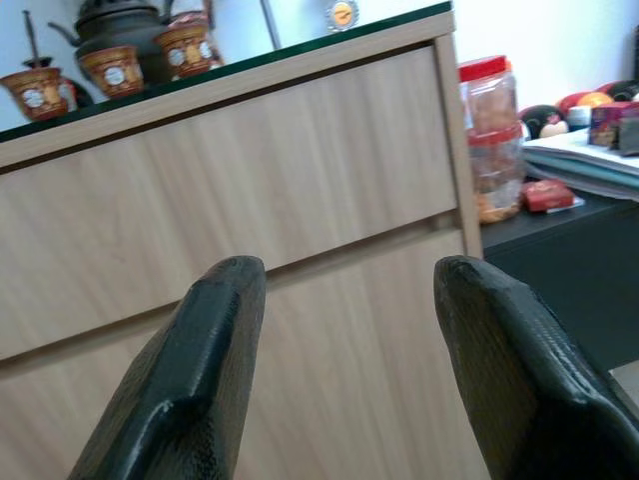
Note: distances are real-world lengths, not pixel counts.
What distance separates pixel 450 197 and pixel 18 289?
406 mm

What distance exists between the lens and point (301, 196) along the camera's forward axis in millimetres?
375

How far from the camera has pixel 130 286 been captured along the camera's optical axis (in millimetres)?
376

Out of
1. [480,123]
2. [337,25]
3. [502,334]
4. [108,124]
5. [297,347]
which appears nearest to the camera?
[502,334]

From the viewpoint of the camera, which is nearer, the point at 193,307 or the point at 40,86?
the point at 193,307

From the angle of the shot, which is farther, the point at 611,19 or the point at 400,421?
the point at 611,19

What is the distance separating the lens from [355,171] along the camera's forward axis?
0.376 meters

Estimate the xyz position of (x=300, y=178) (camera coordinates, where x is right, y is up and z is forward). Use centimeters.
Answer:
(-2.0, 5.5, 36.9)

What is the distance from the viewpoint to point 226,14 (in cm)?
79.6

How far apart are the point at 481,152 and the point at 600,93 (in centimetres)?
47.7

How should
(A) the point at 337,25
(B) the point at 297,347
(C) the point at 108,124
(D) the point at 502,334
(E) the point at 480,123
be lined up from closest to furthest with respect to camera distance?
(D) the point at 502,334 → (C) the point at 108,124 → (B) the point at 297,347 → (E) the point at 480,123 → (A) the point at 337,25

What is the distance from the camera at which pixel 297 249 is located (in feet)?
1.289

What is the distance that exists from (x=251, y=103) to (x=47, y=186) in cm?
17.9

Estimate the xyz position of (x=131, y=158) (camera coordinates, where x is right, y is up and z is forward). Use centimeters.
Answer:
(-15.8, 6.7, 33.7)

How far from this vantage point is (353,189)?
38.2cm

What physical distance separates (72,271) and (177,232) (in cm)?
9.8

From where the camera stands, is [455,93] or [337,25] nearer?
[455,93]

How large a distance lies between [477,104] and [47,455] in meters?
0.745

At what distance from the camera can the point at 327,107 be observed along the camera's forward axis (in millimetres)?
352

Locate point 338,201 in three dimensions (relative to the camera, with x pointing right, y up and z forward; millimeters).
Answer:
(16, 36, 383)

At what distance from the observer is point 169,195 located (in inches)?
13.93

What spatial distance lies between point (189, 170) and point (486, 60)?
0.530 m

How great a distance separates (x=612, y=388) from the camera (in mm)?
57
